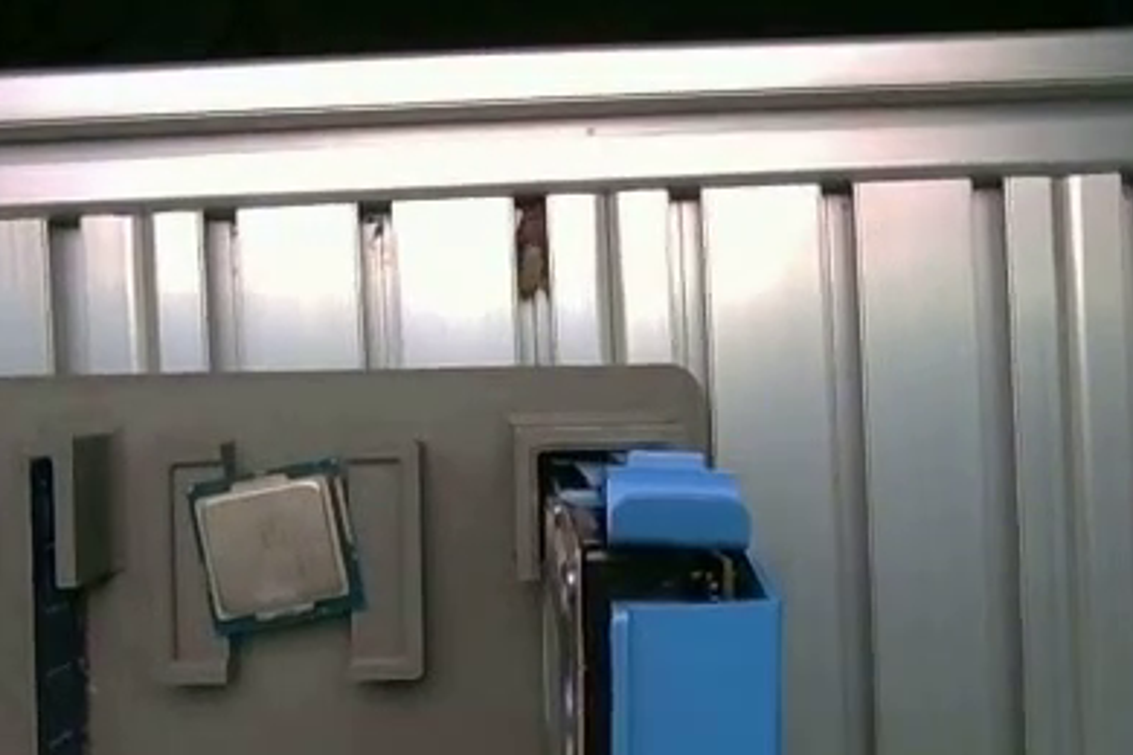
1. Would a 60 millimetres slot accommodate the processor chip seen at (277, 529) widthwise?
Yes.
2. Let me know the depth of the processor chip seen at (277, 529). (in mm)
275 millimetres.
